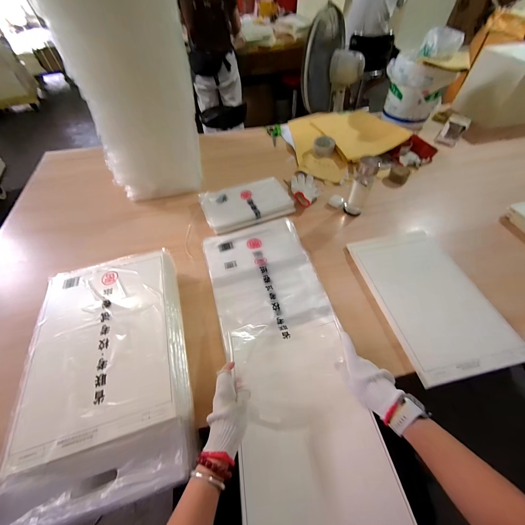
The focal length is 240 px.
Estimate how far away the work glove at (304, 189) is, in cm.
88.9
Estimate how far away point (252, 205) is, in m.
0.827
